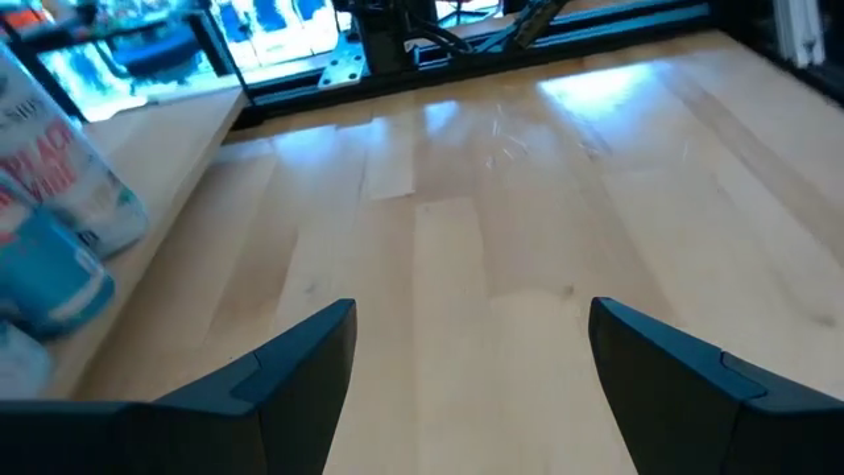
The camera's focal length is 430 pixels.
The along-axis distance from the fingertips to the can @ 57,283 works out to 0.11 m.
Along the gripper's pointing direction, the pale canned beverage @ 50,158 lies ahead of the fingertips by 0.13 m.
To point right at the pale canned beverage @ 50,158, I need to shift 0.21 m to the left and 0.02 m up.
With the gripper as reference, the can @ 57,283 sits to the left.
